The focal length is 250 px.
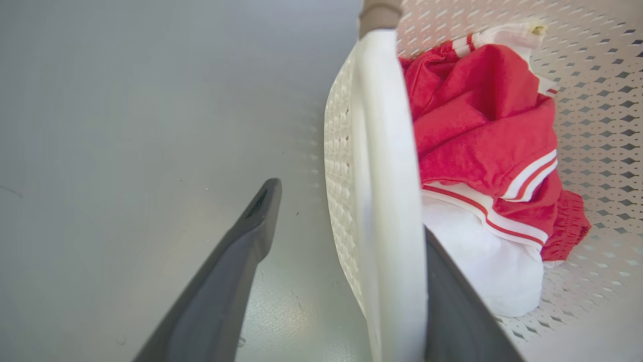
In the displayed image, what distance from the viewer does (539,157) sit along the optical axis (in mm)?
148

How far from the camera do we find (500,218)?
16.9cm

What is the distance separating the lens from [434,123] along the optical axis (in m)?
0.167
